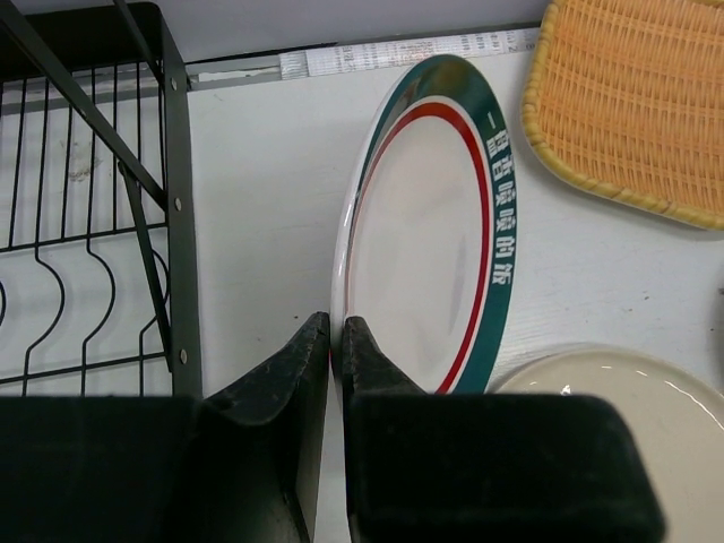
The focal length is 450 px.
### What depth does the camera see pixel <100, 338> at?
~287 millimeters

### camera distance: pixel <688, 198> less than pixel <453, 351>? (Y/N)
N

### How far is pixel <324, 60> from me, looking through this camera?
~364 millimeters

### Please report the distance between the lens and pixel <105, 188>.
~319 millimeters

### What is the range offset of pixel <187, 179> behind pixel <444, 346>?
~80 millimeters

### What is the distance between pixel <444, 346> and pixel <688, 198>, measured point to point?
~220 millimeters

